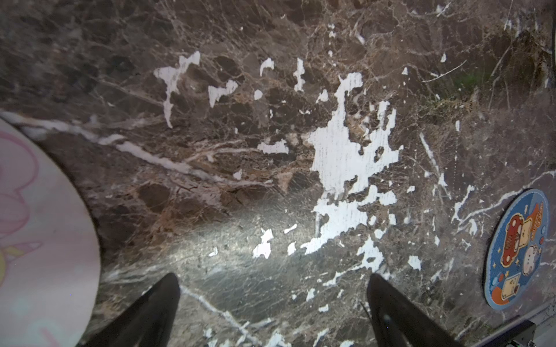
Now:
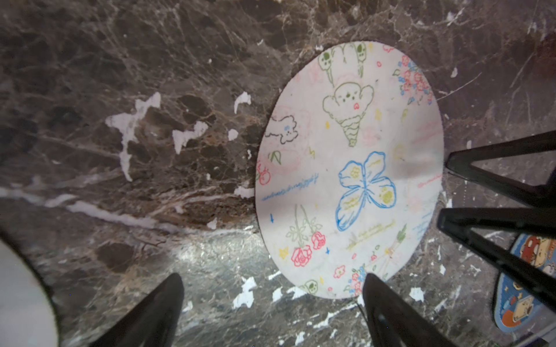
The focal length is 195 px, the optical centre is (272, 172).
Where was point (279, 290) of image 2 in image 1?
[293, 244]
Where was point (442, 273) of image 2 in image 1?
[437, 244]
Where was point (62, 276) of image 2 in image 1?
[107, 210]
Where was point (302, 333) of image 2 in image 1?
[313, 290]
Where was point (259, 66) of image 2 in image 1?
[282, 37]
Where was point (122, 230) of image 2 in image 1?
[161, 172]
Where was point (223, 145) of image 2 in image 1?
[250, 104]
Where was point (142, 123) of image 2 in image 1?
[183, 77]
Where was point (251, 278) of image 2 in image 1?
[269, 230]
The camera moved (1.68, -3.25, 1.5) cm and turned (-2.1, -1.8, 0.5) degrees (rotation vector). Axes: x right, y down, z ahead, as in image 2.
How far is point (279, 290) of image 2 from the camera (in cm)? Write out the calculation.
Same point in image 1: (293, 244)
Lens distortion: small, but non-square pixels can throw off triangulation
Estimated depth ≈ 14.2 cm
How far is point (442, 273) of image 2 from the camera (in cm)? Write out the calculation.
Same point in image 1: (437, 244)
Lens distortion: small, but non-square pixels can throw off triangulation
Estimated depth ≈ 20.7 cm
